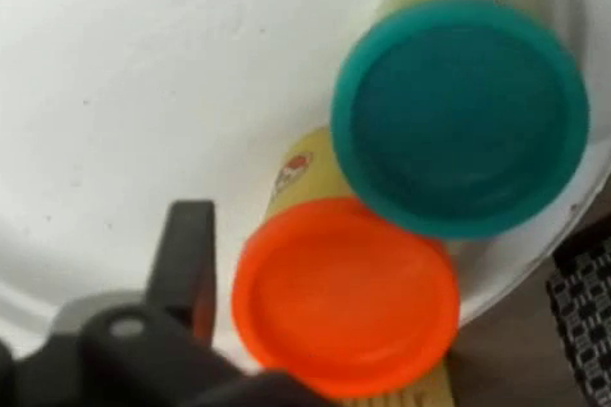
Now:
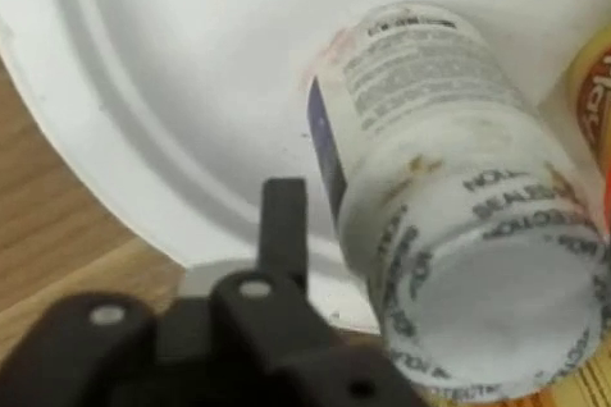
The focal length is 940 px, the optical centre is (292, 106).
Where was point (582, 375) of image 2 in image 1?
out of view
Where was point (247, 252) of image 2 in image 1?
out of view
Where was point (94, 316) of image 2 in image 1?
on the gripper
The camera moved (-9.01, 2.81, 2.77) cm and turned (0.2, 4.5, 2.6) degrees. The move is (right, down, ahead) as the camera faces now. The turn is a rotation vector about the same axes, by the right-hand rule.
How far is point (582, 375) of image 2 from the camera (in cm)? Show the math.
In image 1: out of view, so can't triangulate
Estimated depth: about 24.1 cm
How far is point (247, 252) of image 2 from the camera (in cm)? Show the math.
In image 1: out of view, so can't triangulate
Estimated depth: about 21.9 cm
